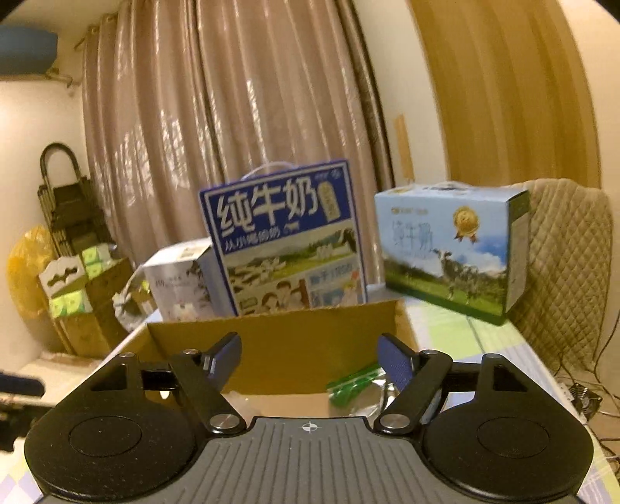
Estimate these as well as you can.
The green packet at x=356, y=384 from the box at x=278, y=348, distance? Measure in cm. Leave out the unit.
10.1
The surface at x=60, y=290 from the surface at x=158, y=64, distance? Measure in cm. Leave out the unit.
134.1
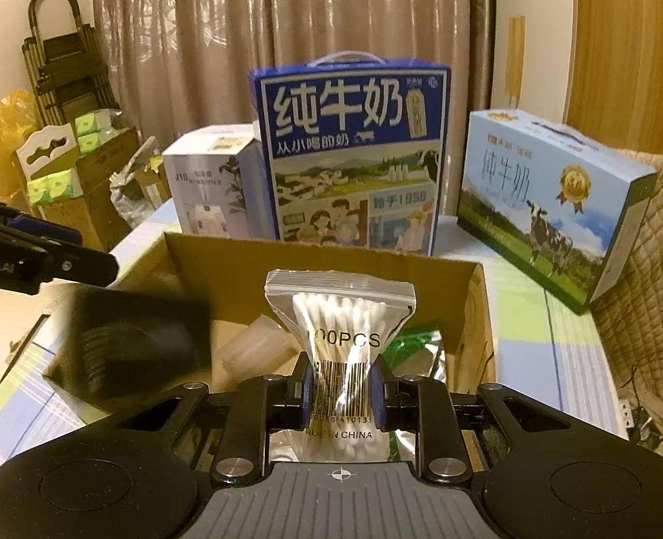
The surface at x=315, y=330 from the surface at x=245, y=285, distance? Measure in cm. Leave out the unit.
26.5
The surface at x=391, y=2 from the surface at x=318, y=169, distance? Measure in cm. Leave out the unit.
110.7
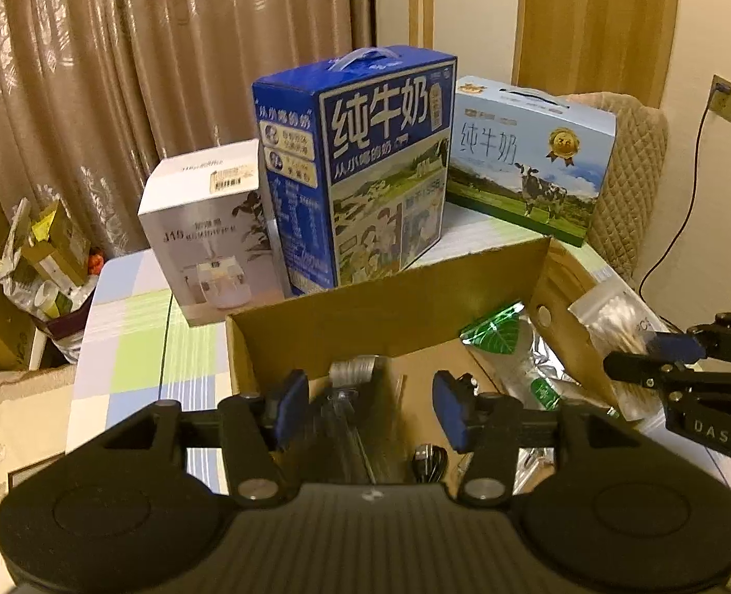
The surface at x=319, y=186 from the checked desk at x=124, y=330, distance? Measure in cm. Leave out the unit.
35.2
The surface at x=508, y=424 from the surface at x=361, y=8, distance? Measure in cm. Leave out the unit.
138.4
